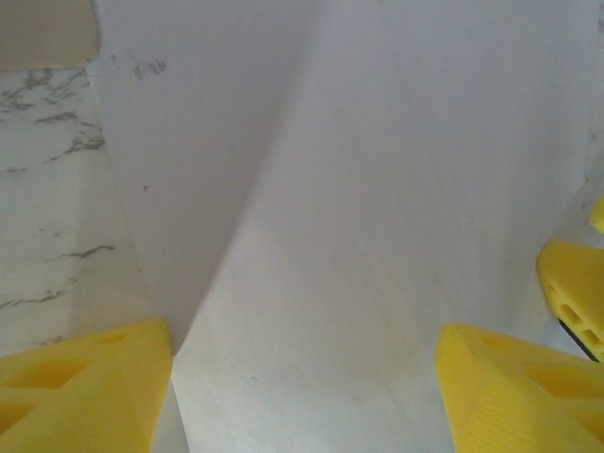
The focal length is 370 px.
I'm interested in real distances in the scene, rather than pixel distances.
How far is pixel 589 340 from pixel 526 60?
4.95 inches

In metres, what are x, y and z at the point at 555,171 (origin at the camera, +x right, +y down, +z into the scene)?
(0.114, -0.024, 0.164)

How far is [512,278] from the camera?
0.163 meters

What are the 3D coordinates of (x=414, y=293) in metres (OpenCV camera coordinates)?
(0.041, 0.025, 0.133)

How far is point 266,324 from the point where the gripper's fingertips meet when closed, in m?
0.015

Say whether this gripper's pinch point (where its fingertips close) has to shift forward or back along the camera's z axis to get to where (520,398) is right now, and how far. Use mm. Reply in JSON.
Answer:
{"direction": "back", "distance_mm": 36}

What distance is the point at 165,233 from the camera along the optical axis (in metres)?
0.087

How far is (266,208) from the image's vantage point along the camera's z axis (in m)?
0.099

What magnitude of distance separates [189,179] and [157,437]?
0.221 feet

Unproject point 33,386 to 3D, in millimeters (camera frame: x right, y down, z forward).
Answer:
(-50, 30, 68)

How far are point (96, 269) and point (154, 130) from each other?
0.033m

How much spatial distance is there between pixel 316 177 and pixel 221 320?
47 mm

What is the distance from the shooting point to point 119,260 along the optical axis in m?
0.084

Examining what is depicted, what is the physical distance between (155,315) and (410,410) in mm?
108

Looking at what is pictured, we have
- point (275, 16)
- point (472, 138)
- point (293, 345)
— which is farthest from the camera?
point (472, 138)

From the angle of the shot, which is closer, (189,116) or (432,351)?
(189,116)

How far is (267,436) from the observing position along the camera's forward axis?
0.113 metres

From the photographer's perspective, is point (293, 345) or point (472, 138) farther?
point (472, 138)

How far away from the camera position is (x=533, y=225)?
16.3 centimetres

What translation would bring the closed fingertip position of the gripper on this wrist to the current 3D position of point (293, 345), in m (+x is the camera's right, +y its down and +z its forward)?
(-0.003, 0.007, 0.016)

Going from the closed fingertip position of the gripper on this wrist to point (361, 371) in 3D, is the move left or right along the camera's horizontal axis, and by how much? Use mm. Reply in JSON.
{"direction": "right", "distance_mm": 20}

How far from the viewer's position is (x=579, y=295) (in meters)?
0.158

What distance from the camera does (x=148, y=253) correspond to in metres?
0.086

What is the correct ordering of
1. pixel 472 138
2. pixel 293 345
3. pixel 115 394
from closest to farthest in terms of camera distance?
pixel 115 394, pixel 293 345, pixel 472 138

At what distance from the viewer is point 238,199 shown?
0.095 m

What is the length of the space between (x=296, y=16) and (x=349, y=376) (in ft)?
0.362

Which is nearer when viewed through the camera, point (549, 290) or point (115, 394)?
point (115, 394)
